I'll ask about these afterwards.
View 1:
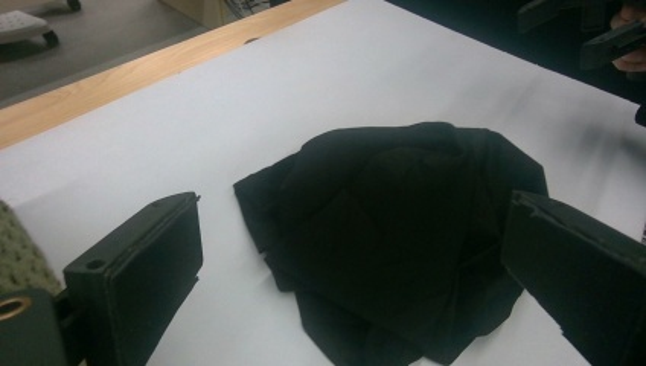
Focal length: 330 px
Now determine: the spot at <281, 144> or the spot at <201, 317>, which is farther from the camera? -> Of the pair the spot at <281, 144> and the spot at <201, 317>, the one farther out is the spot at <281, 144>.
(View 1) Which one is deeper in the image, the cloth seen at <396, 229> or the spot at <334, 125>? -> Given the spot at <334, 125> and the cloth seen at <396, 229>, the farther one from the lens is the spot at <334, 125>.
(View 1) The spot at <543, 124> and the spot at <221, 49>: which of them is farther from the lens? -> Between the spot at <543, 124> and the spot at <221, 49>, the more distant from the lens is the spot at <221, 49>.
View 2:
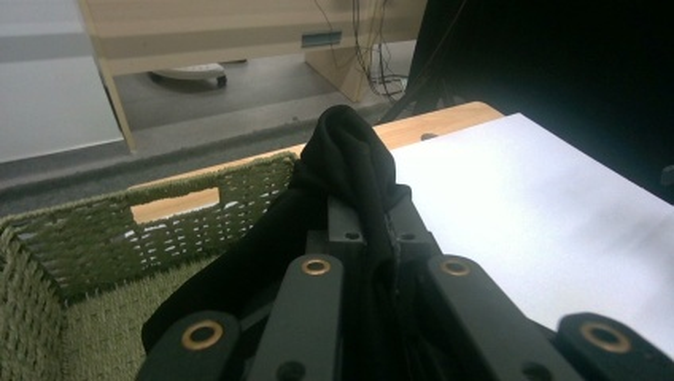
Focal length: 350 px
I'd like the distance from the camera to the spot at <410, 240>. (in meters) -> The camera's distance to the spot at <410, 240> comes out to 0.084 m.
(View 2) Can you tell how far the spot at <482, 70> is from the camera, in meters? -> The range from the camera to the spot at <482, 70> is 1.628 m.
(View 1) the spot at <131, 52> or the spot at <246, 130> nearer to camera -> Of the spot at <131, 52> and the spot at <246, 130>, nearest the camera position is the spot at <246, 130>.
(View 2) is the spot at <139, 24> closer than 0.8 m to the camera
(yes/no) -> No
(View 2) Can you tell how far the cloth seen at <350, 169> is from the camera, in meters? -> The z-distance from the camera to the cloth seen at <350, 169> is 0.106 m.
